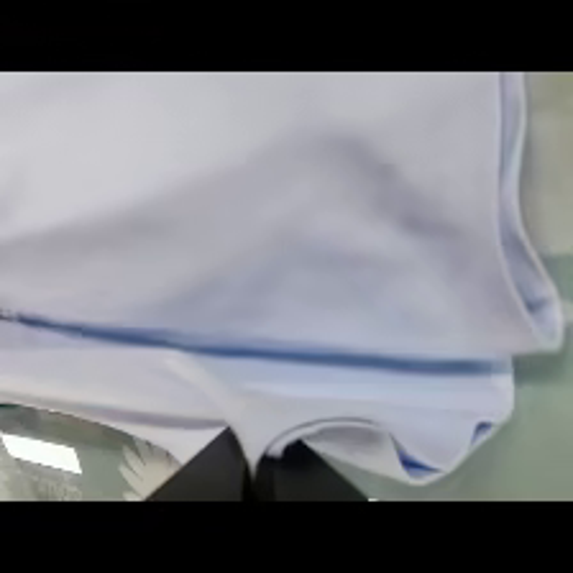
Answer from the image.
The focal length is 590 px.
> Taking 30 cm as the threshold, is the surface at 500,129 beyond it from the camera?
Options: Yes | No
No
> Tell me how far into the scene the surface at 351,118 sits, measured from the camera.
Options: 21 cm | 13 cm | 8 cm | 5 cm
21 cm
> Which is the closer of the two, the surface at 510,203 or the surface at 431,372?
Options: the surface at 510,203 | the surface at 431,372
the surface at 510,203
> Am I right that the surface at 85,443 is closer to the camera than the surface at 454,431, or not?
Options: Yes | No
No
